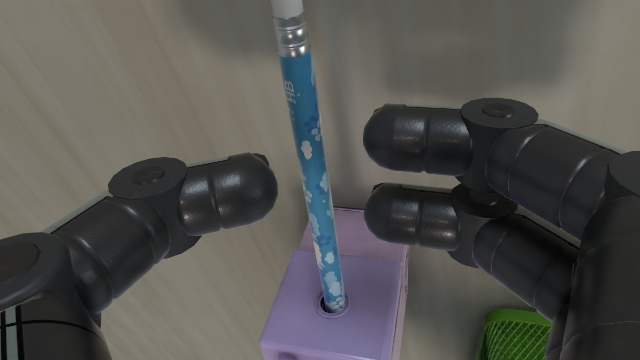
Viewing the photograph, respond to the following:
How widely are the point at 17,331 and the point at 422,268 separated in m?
0.187

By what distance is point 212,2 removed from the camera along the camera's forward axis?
0.511ft

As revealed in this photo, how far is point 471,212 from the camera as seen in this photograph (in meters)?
0.103

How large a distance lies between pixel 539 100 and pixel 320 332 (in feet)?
0.362

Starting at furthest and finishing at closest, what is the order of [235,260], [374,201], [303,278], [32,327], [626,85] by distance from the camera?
[235,260] > [303,278] > [626,85] > [374,201] > [32,327]

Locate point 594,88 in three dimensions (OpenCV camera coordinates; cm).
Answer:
(8.9, -3.0, 14.3)

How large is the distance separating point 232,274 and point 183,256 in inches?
1.27

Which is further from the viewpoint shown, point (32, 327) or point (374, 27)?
point (374, 27)

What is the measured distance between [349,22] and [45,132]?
0.565 feet

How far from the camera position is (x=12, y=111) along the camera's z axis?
221mm

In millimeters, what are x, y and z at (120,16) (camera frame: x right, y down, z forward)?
(-77, -63, 169)

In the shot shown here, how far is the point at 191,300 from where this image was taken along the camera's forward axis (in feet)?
1.005

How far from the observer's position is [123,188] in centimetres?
10.0

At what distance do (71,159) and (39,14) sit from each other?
0.271 ft

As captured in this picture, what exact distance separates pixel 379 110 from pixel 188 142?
0.127m

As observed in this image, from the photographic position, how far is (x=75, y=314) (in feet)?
0.236

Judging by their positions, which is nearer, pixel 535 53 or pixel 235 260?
pixel 535 53

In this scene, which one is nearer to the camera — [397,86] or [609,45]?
[609,45]

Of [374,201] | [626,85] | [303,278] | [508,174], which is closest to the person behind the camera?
[508,174]

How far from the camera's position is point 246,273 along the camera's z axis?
266 millimetres

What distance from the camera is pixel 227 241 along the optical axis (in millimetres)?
249

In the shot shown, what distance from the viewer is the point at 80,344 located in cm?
6.7

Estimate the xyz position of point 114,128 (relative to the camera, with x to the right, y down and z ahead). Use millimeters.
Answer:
(-99, -25, 211)
